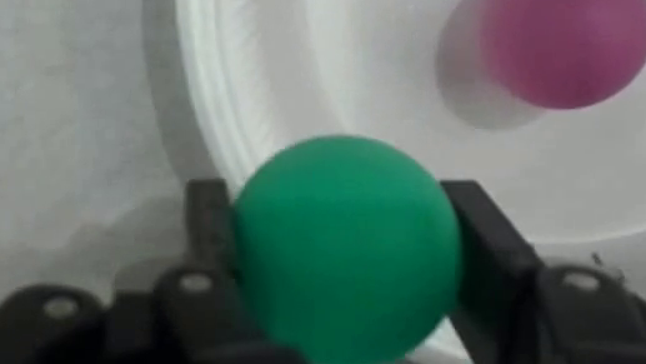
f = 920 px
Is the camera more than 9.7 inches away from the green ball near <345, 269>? nope
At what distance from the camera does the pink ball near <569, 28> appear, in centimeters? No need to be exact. 22 centimeters
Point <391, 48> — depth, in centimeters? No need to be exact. 25 centimeters
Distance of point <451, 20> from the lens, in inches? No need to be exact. 10 inches
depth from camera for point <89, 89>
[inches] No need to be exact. 9 inches
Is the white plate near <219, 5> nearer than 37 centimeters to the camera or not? yep
